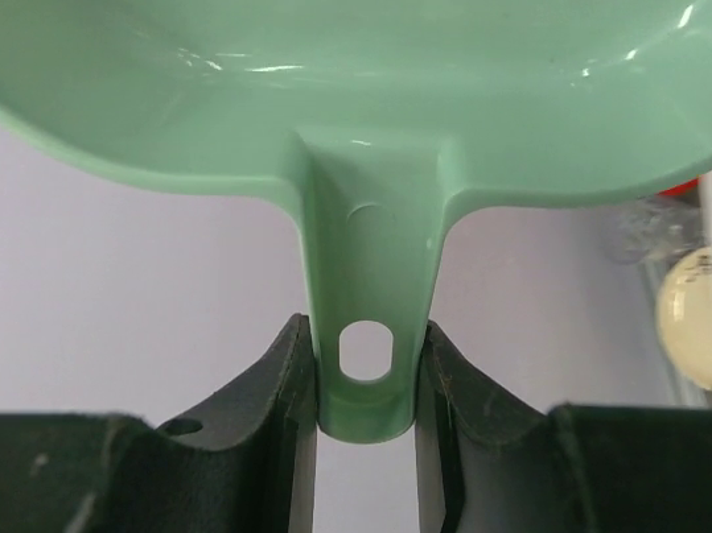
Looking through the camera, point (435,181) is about 96 millimetres away.
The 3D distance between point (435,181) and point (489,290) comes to 481 millimetres.
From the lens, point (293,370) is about 100 millimetres away.
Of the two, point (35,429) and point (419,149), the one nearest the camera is point (35,429).
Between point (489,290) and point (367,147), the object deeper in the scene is point (489,290).
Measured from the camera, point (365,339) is 482 millimetres away.
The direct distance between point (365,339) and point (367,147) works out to 398 millimetres.
